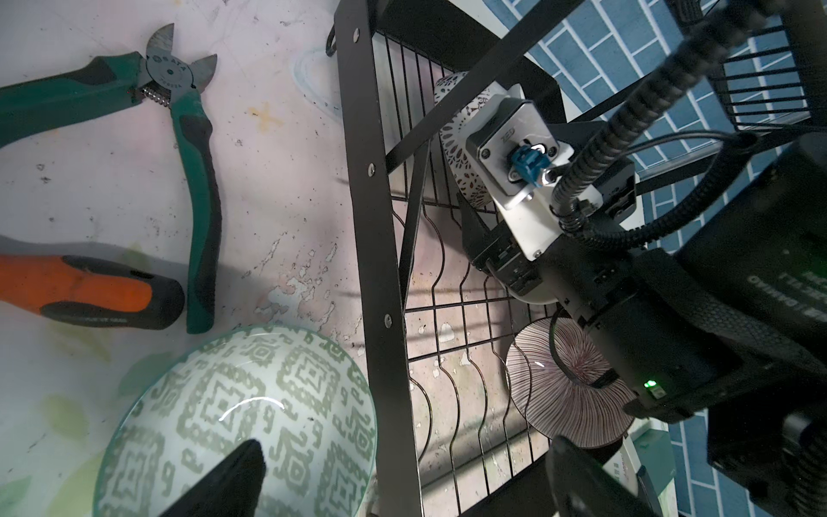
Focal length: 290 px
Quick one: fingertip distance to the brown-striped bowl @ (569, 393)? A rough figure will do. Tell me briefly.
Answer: Something like 271 mm.
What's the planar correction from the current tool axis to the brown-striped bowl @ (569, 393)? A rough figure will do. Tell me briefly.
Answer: Go 173 mm right and 140 mm down.
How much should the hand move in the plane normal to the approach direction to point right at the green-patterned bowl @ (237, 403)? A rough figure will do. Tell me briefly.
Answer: The gripper should go 97 mm left and 51 mm down.
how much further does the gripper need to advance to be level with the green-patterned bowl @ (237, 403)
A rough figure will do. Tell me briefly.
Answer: Close to 65 mm.
